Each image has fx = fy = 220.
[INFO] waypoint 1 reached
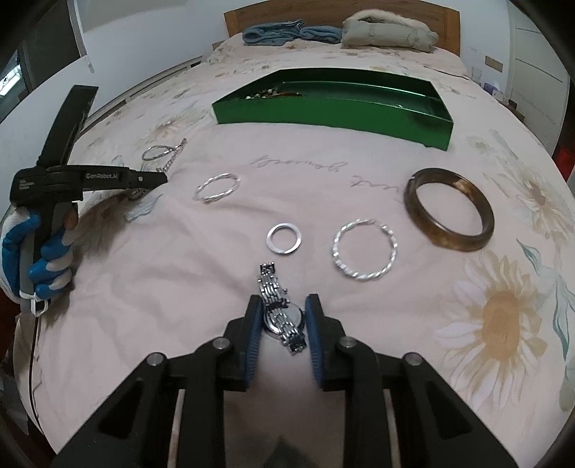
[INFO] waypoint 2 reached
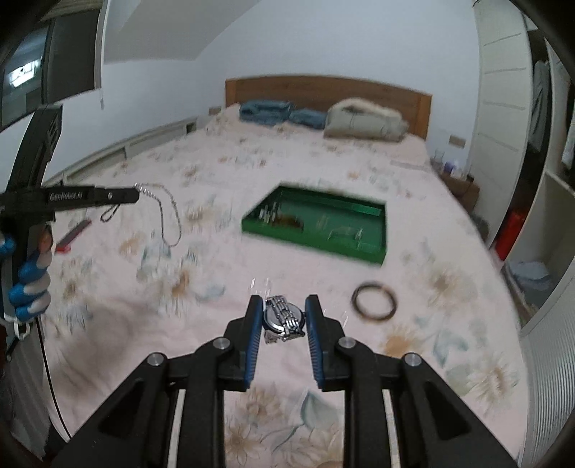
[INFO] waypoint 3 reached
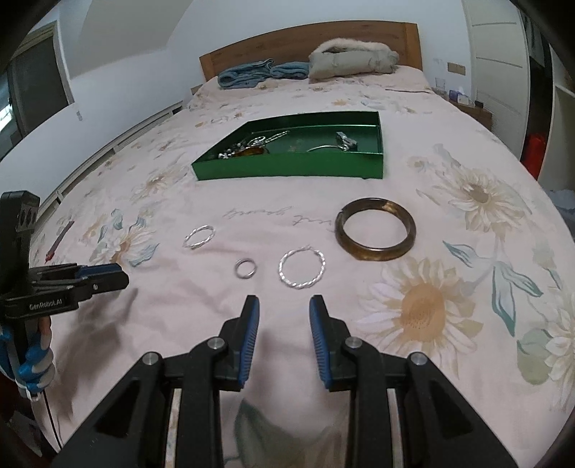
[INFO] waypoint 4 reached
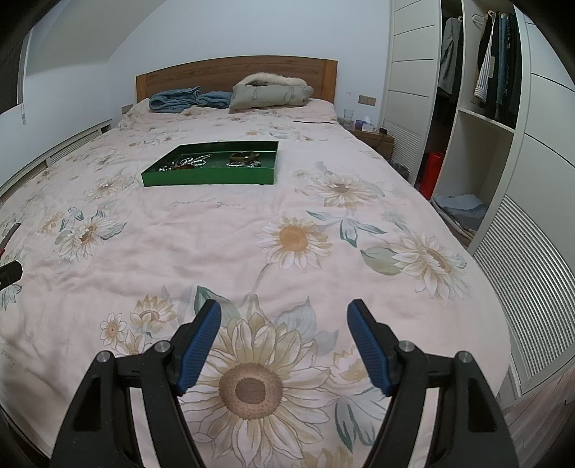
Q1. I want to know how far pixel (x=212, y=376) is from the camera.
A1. around 15.0 centimeters

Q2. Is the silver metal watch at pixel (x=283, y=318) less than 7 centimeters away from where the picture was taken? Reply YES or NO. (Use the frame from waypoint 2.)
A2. NO

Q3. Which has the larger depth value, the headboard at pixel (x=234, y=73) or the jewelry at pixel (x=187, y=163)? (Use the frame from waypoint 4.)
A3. the headboard

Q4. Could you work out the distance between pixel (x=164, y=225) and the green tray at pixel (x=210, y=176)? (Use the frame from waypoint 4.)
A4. around 15.0 centimeters

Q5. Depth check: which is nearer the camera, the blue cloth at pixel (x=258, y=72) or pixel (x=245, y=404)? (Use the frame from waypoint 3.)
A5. pixel (x=245, y=404)

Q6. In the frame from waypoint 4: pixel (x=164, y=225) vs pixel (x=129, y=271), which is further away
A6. pixel (x=164, y=225)

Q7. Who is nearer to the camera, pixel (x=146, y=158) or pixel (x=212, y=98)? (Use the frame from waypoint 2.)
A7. pixel (x=146, y=158)

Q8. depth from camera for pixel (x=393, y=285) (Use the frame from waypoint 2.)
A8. around 34.4 centimeters

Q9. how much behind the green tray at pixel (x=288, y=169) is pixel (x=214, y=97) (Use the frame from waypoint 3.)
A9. around 100.1 centimeters

